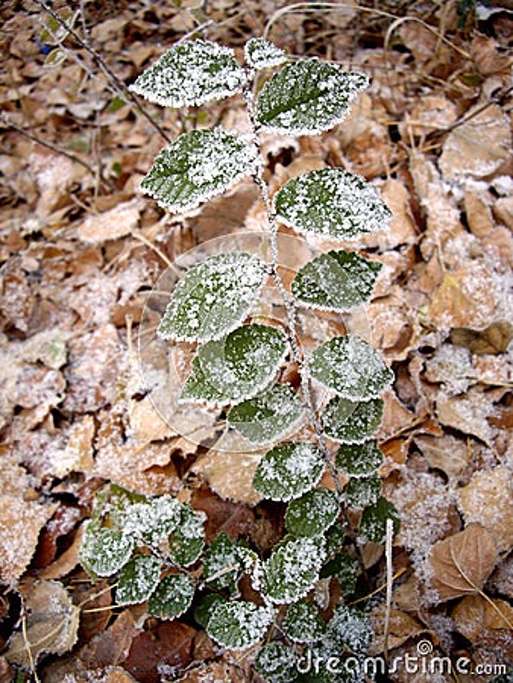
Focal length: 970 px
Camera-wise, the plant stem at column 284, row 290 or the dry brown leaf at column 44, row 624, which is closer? plant stem
